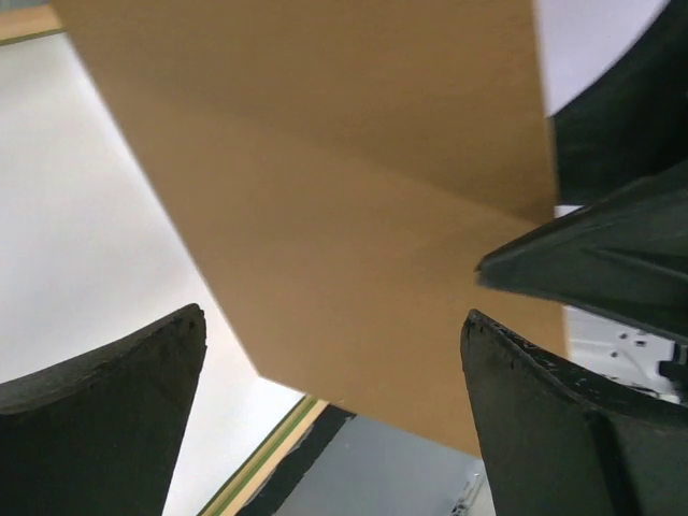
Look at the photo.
Input: Distance of the surface at (312, 485) from the lens (cm)?
Output: 54.9
Input: Estimate the camera's range to the surface at (47, 33). I need it in cm.
Output: 31.8
Input: Please tell me the depth of the surface at (173, 300) as seen from the camera. I need it in cm.
Output: 40.5
Input: Need depth of the surface at (149, 378) from the camera. I need it in cm.
Output: 10.8
